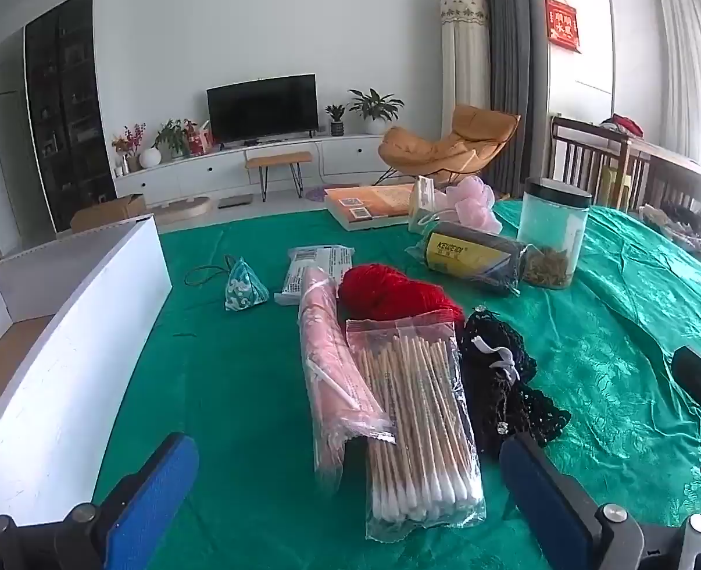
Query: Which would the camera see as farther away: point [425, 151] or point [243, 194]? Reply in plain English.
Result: Point [243, 194] sits farther back.
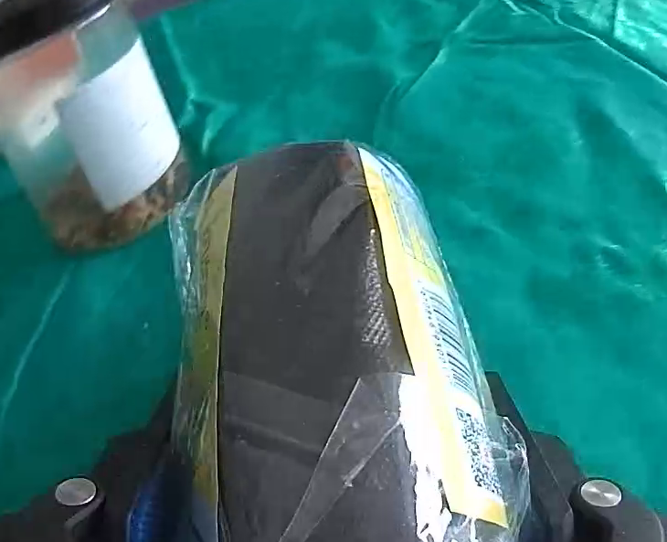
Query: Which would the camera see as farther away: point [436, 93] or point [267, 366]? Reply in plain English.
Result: Point [436, 93] sits farther back.
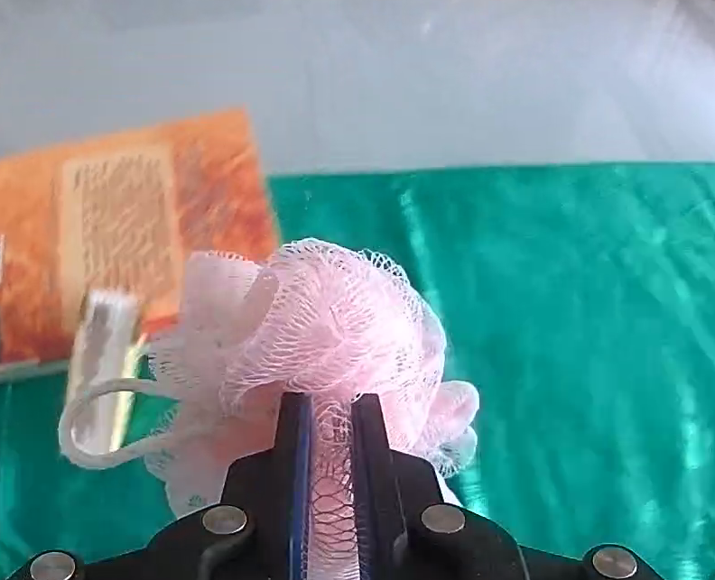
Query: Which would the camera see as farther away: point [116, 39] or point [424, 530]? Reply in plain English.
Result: Point [116, 39] sits farther back.
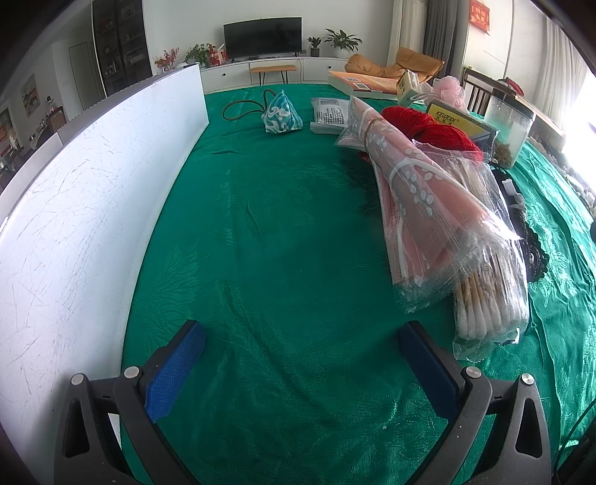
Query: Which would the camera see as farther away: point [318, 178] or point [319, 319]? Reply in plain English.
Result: Point [318, 178] sits farther back.
